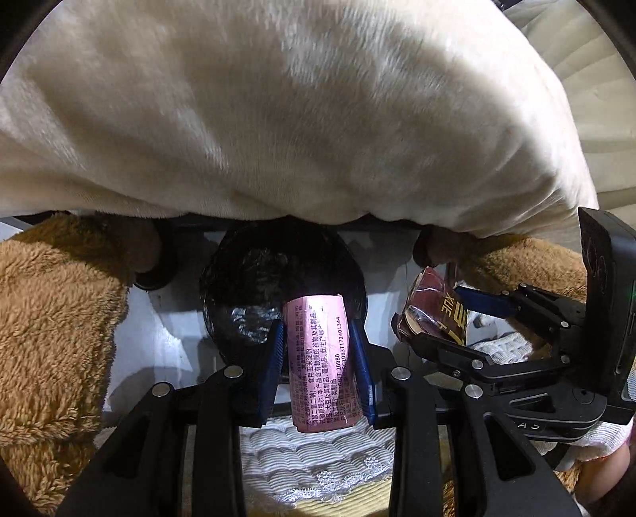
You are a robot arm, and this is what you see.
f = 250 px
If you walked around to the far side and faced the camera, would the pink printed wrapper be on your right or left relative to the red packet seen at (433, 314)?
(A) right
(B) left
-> A
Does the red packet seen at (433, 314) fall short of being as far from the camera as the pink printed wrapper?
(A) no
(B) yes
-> A
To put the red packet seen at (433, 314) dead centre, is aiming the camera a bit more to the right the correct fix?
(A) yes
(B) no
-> A
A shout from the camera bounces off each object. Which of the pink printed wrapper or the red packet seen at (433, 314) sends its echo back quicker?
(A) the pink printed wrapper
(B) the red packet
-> A
